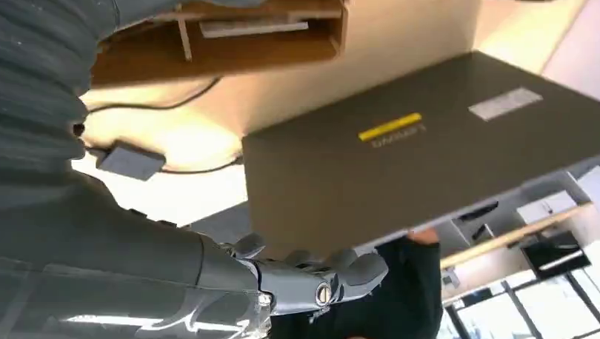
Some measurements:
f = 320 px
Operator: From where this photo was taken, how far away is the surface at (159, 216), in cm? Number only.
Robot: 57.6
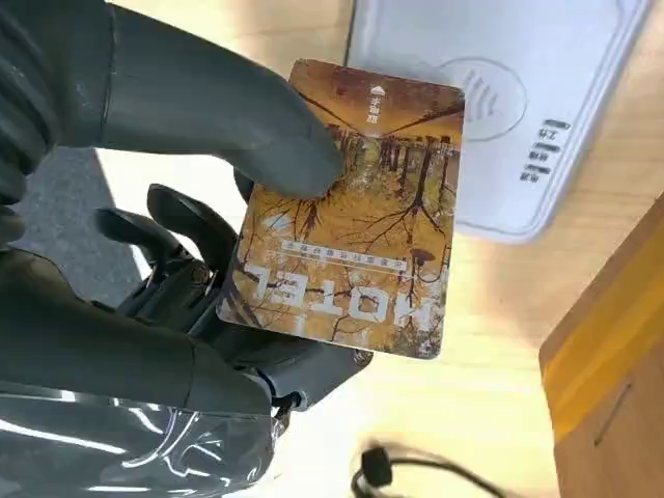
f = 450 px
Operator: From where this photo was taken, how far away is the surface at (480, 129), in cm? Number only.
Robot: 17.3
